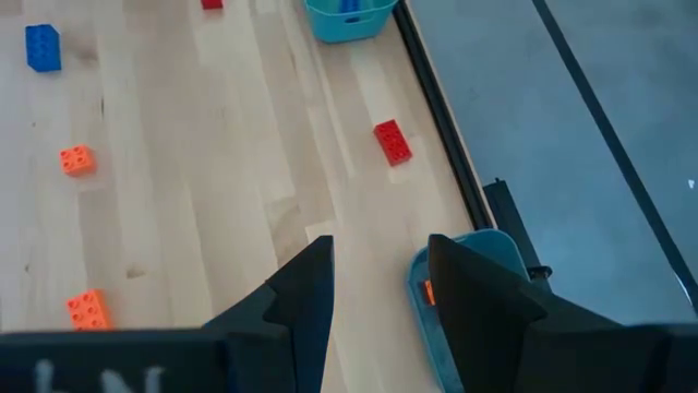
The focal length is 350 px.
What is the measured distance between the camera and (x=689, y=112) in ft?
5.512

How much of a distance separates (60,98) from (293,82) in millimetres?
337

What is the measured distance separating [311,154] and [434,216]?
206 mm

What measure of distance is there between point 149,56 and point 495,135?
1.361 m

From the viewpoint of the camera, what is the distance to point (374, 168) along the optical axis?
0.537 m

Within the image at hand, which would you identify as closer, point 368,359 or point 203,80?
point 368,359

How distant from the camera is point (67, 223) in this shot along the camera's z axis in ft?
1.511

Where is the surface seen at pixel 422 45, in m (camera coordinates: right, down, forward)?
(0.128, -0.253, 0.592)

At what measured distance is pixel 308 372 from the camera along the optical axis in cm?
7.1

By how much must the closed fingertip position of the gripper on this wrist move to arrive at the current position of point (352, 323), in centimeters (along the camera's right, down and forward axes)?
(-0.2, 15.2, 36.4)

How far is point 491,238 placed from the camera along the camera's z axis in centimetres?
45.5

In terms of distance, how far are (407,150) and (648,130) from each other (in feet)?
5.677

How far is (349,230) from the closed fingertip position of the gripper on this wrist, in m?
0.398

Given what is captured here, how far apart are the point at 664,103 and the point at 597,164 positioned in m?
0.536

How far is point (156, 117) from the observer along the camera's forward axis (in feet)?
1.691

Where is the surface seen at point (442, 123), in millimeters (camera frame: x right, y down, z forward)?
(152, -114, 560)

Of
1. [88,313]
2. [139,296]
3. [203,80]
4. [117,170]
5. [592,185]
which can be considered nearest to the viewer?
[88,313]

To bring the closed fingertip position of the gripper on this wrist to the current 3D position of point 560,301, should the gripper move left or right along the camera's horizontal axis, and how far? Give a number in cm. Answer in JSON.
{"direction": "right", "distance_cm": 3.0}

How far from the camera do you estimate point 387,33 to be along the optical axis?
1.994ft

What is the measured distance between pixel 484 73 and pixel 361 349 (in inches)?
58.93

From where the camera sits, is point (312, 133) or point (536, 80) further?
point (536, 80)

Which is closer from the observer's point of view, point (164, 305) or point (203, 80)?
point (164, 305)

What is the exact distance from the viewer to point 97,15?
54.9 centimetres

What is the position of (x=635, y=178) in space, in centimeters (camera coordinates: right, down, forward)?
(128.3, -7.8, 155.3)

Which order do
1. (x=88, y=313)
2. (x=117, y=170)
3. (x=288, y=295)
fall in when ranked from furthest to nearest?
(x=117, y=170), (x=88, y=313), (x=288, y=295)

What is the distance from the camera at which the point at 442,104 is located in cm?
56.5

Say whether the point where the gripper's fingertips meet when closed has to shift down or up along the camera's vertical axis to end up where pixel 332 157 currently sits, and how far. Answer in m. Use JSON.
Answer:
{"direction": "up", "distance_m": 0.076}
